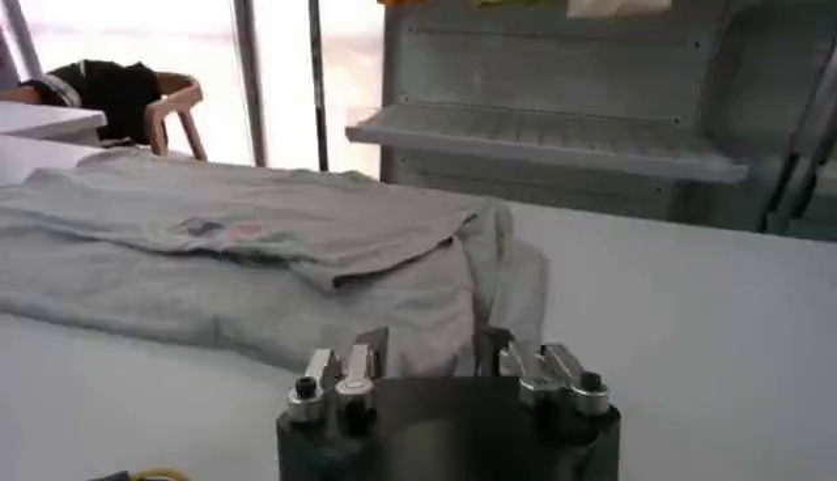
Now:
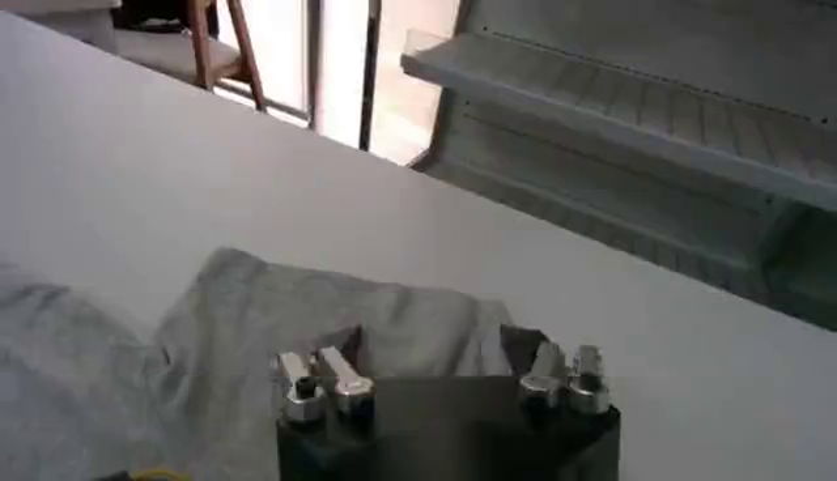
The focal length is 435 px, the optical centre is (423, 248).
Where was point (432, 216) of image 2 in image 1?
[402, 201]
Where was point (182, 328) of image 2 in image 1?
[268, 267]
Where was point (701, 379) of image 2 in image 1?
[584, 247]
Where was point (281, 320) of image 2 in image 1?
[326, 256]
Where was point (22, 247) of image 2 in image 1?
[146, 248]
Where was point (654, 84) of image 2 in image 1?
[548, 116]
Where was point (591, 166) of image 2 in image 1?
[519, 192]
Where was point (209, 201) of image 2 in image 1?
[252, 213]
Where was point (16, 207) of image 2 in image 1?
[128, 231]
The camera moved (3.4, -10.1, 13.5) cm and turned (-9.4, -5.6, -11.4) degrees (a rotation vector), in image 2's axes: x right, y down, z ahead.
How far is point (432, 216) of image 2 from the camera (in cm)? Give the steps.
Same point in image 1: (402, 201)
Lens distortion: small
Without the rotation = (402, 201) rotated by (9.4, 5.6, 11.4) degrees = (462, 128)
Shift in y = 128 - 216 = -88 px
Pixels from centre = 128 - 248 = -120 px
Depth = (focal length * move down - pixels from centre * move ahead) / shift = (435 * (-10.1) - (-120) * 13.5) / (-88) = (-4393.5 - (-1620)) / (-88) = -2773.5 / (-88) = 31.5 cm
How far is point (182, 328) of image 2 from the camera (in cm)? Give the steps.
Same point in image 1: (268, 267)
Lens distortion: small
Without the rotation = (268, 267) rotated by (9.4, 5.6, 11.4) degrees = (319, 170)
Shift in y = 170 - 328 = -158 px
Pixels from centre = 170 - 248 = -78 px
Depth = (focal length * move down - pixels from centre * move ahead) / shift = (435 * (-10.1) - (-78) * 13.5) / (-158) = (-4393.5 - (-1053)) / (-158) = -3340.5 / (-158) = 21.1 cm
